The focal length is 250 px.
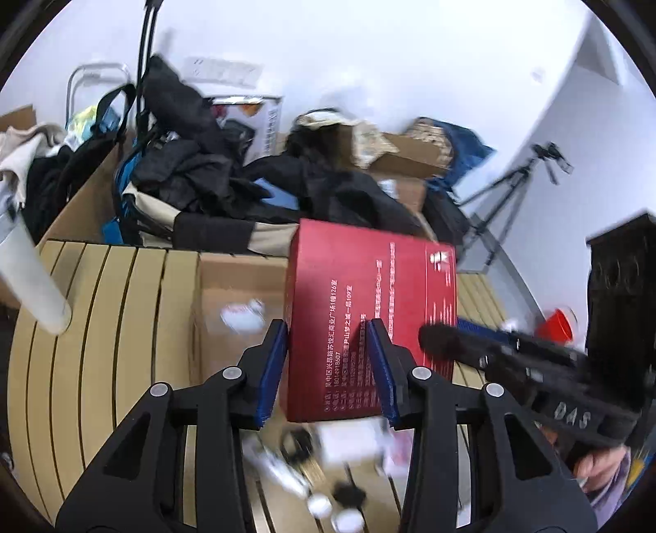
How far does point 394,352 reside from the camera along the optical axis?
0.089 metres

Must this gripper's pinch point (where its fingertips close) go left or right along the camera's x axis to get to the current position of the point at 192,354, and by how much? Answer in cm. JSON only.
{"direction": "left", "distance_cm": 13.7}

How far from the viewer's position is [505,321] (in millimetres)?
572

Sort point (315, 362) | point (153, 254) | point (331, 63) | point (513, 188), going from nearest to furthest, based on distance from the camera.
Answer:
point (315, 362)
point (153, 254)
point (331, 63)
point (513, 188)

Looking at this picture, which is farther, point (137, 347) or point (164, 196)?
point (164, 196)

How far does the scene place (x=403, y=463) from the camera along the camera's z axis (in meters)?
0.249

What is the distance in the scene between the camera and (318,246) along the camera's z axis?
11.9 cm

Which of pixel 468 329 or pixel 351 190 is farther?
pixel 351 190

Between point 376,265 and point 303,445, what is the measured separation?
25.7cm

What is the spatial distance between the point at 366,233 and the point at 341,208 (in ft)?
1.169

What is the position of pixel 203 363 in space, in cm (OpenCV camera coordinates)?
(-15.0, 12.6, 26.8)

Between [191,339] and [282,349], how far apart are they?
189 millimetres

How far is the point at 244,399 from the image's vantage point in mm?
65

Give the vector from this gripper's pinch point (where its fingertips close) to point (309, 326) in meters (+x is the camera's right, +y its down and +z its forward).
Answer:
(-0.007, -0.006, -0.021)

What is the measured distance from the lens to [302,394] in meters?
0.102

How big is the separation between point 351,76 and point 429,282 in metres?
0.792

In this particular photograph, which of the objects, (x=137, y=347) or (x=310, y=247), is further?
(x=137, y=347)

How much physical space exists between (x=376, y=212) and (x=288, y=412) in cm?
42.7

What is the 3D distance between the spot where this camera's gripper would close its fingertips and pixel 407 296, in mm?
47

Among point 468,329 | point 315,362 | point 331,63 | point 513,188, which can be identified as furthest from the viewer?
point 513,188

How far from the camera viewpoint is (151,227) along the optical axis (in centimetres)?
42.1

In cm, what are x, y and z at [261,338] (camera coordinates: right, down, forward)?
(-8.6, 10.5, 32.5)

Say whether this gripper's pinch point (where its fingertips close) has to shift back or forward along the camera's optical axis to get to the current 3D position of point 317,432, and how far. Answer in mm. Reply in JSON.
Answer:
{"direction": "forward", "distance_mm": 129}

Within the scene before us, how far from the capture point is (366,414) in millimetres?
108

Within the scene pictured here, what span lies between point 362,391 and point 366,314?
0.126 ft

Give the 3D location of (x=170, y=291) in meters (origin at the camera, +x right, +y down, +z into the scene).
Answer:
(-0.225, 0.044, 0.318)

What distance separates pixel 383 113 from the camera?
0.767 meters
